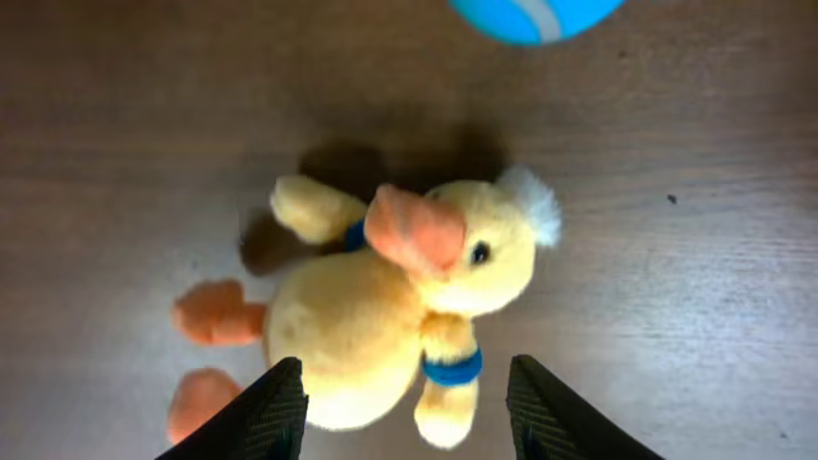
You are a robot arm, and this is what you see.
With respect to the yellow plush duck at (373, 308), does the blue ball at (520, 21) appear down or up in the frame?

up

Locate the blue ball at (520, 21) first; is the yellow plush duck at (373, 308) on its left or right side in the image?

left

Is a 20 millimeters forward movement of the gripper going to overshoot the blue ball at (520, 21) with the fingertips?

no

